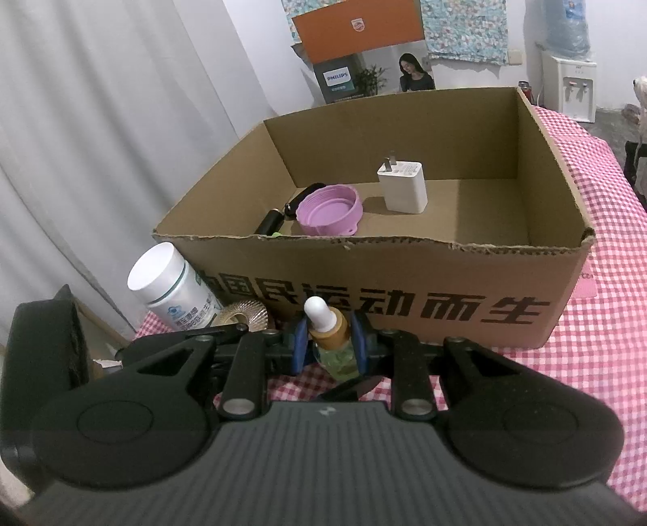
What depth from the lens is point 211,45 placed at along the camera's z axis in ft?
3.745

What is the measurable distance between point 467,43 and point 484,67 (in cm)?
16.7

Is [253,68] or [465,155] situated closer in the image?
[465,155]

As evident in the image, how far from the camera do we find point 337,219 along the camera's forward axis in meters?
0.356

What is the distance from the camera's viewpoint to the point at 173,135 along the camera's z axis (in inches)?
45.79

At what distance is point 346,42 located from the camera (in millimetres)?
912

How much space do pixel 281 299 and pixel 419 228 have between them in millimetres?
165

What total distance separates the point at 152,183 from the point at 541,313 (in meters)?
1.371

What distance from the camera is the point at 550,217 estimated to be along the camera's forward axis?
170 mm

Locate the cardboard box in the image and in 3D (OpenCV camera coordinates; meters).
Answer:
(445, 283), at (0.064, 0.014, 0.158)

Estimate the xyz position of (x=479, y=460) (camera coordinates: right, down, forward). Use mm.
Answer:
(27, 35, 40)

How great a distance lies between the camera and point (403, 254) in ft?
0.500

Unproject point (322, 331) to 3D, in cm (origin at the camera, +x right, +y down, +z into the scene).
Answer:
(-0.2, 3.5, 14.1)

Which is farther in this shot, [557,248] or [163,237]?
[163,237]

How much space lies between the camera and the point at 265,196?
15.14 inches

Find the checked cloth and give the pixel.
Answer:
(598, 348)

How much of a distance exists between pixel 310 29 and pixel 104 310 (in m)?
1.296

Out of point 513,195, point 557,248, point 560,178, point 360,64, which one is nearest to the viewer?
point 557,248

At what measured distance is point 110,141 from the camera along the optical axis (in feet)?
3.038

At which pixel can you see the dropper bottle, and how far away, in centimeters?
(328, 340), 14.0 centimeters
